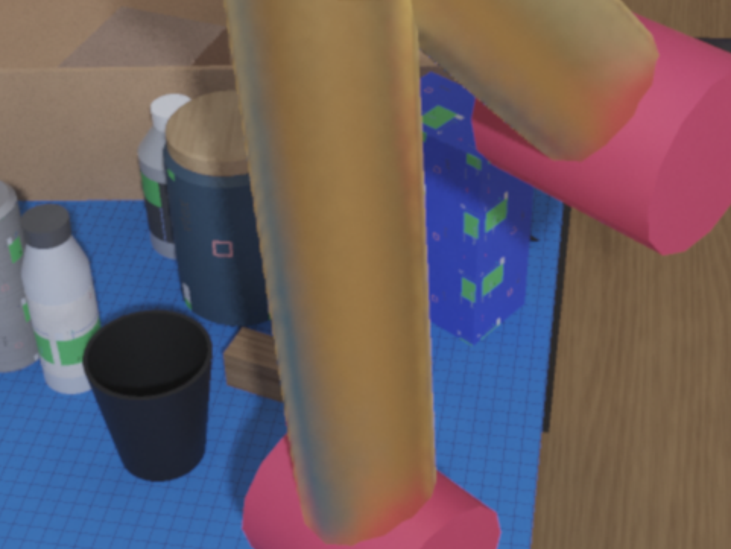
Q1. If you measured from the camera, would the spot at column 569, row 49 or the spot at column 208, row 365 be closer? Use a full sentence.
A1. Of the spot at column 569, row 49 and the spot at column 208, row 365, nearest the camera position is the spot at column 569, row 49.

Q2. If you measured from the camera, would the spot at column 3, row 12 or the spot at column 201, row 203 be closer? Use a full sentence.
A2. Of the spot at column 3, row 12 and the spot at column 201, row 203, nearest the camera position is the spot at column 201, row 203.

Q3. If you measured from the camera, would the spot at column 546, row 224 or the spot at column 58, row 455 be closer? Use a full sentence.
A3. Of the spot at column 546, row 224 and the spot at column 58, row 455, nearest the camera position is the spot at column 58, row 455.

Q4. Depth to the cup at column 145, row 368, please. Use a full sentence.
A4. As far as I can tell, the cup at column 145, row 368 is 88.9 cm from the camera.

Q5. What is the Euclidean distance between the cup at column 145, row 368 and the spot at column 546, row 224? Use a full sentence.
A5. From the cup at column 145, row 368 to the spot at column 546, row 224 it is 34.6 cm.

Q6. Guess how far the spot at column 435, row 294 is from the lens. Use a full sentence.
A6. Looking through the camera, the spot at column 435, row 294 is about 96.3 cm away.

